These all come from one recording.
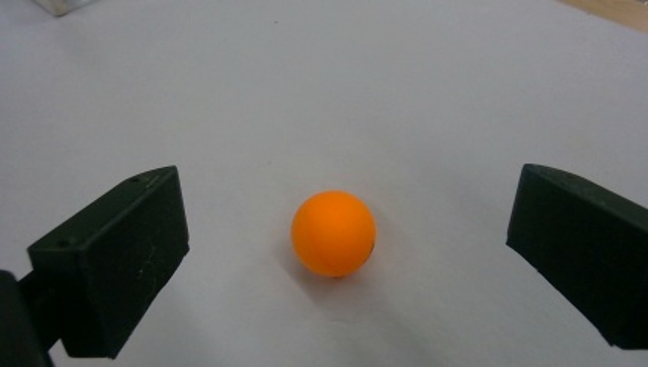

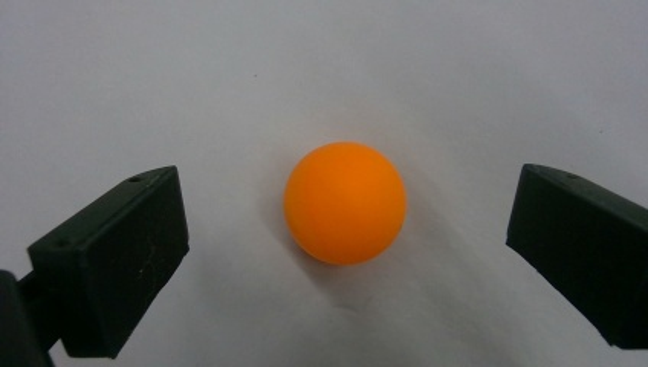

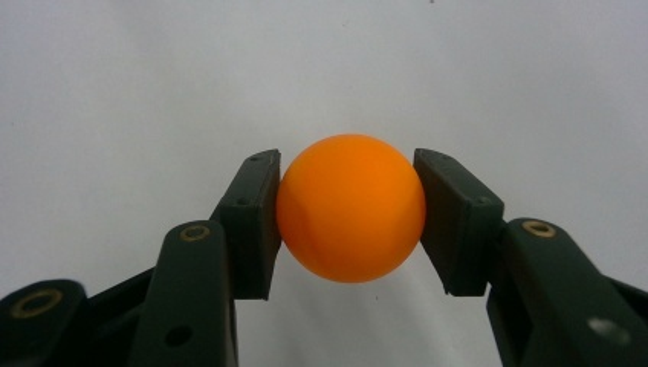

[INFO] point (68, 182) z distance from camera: 16.9 cm
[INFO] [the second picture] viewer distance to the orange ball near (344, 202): 9.7 cm
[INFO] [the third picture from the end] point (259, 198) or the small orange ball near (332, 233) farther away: point (259, 198)
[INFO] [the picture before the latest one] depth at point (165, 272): 8.0 cm
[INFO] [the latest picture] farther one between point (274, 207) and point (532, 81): point (532, 81)
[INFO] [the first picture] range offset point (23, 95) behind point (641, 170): 4.1 cm
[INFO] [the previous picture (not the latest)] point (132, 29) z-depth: 14.8 cm
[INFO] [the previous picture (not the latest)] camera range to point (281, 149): 13.7 cm
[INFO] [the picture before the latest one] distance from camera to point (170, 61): 14.5 cm
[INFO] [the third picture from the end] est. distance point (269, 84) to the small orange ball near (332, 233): 14.4 cm
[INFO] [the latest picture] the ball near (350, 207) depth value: 8.4 cm
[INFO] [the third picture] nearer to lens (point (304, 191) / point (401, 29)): point (304, 191)
